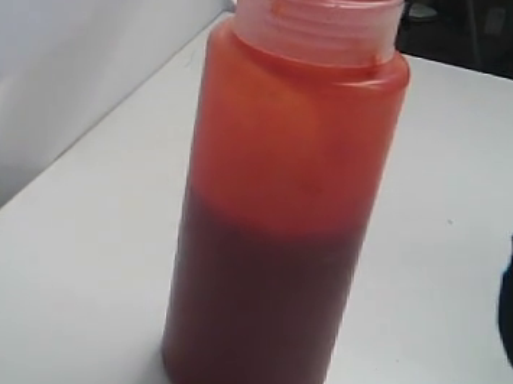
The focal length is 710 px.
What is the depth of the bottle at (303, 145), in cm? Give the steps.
True span ~ 6.5 cm
Edge pixels: (197, 115), (383, 168)
Apparent span = sqrt((383 - 197)**2 + (168 - 115)**2) = 193 px
Depth = focal length * true span / apparent span = 710 * 6.5 / 193 = 23.9 cm
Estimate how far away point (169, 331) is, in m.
0.293
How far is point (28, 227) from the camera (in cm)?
38.0
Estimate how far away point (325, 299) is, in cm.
25.6
